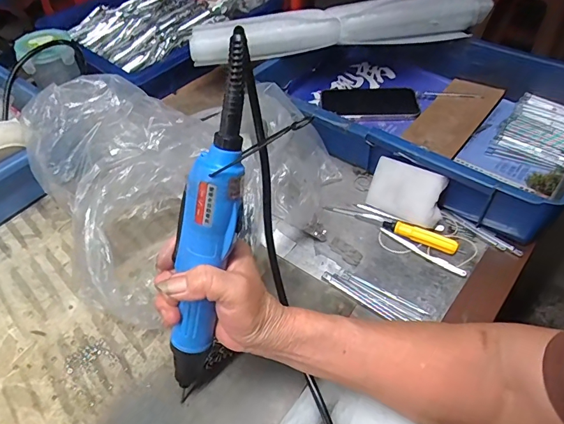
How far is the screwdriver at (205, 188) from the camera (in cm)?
29.1
